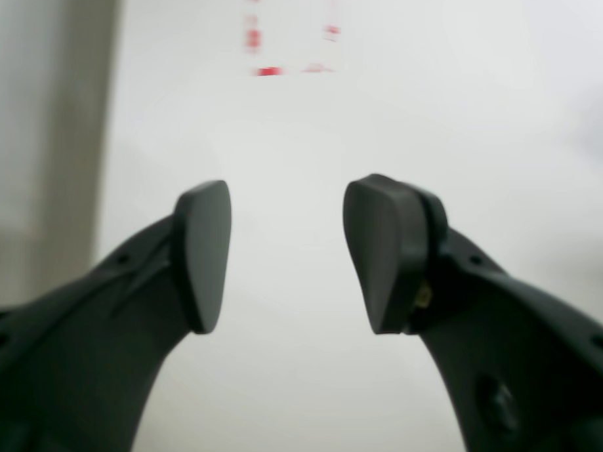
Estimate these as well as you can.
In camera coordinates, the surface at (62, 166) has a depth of 0.373 m.
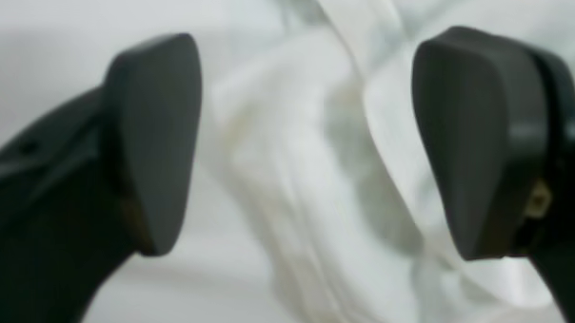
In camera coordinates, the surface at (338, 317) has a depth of 0.203 m.
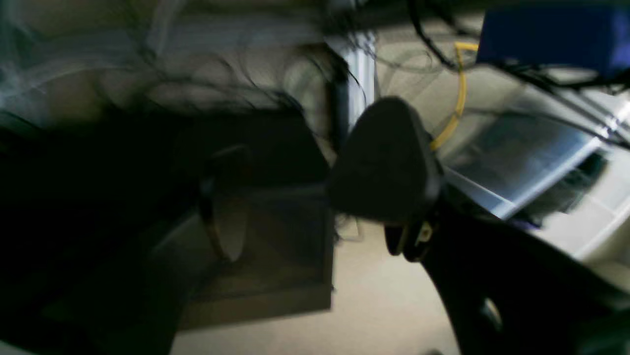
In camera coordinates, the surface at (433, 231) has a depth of 0.078 m.
